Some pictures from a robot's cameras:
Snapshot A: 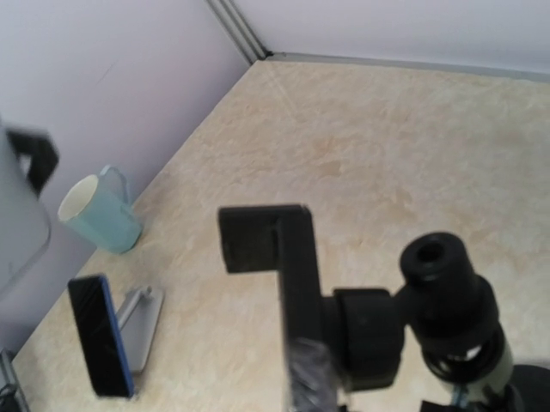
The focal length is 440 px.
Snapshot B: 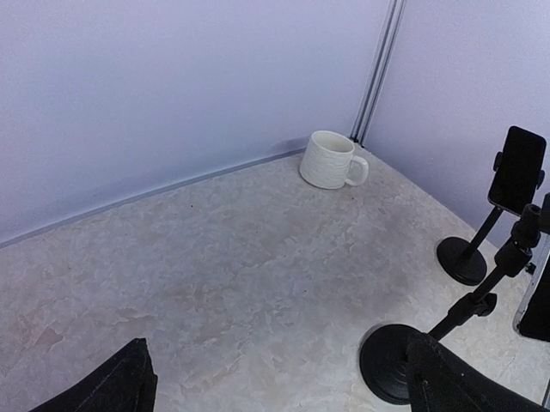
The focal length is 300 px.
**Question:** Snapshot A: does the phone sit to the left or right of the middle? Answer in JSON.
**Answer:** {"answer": "left"}

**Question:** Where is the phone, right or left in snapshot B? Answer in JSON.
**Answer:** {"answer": "right"}

